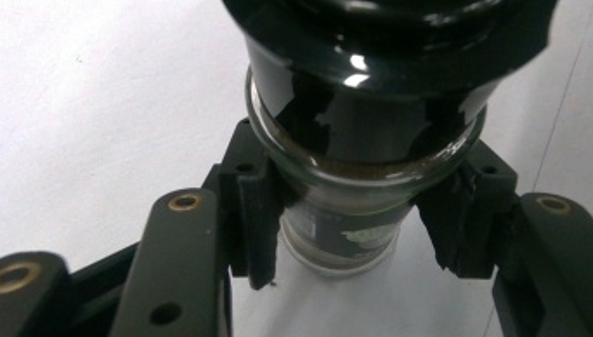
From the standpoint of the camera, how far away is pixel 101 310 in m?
0.046

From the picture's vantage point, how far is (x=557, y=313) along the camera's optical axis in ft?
0.132

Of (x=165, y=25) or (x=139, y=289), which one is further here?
(x=165, y=25)

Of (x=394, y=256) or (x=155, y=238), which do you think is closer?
(x=155, y=238)

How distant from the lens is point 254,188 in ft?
0.202

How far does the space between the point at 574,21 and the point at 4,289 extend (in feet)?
0.750

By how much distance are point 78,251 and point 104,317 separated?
104 millimetres

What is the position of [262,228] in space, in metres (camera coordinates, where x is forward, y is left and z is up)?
(0.065, 0.006, -0.010)

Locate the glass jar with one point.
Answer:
(344, 233)

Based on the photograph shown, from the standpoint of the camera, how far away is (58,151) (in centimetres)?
15.3

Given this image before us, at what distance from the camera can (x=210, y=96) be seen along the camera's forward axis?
162mm

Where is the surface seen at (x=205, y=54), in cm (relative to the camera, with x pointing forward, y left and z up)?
(17.2, 4.0, 5.0)

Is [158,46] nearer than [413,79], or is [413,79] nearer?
[413,79]

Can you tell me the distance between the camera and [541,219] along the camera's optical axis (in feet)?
0.163

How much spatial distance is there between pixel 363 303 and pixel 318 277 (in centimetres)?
1.7

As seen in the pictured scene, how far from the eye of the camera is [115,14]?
0.185 metres

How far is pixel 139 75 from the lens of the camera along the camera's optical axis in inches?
6.63

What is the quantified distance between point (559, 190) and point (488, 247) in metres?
0.100
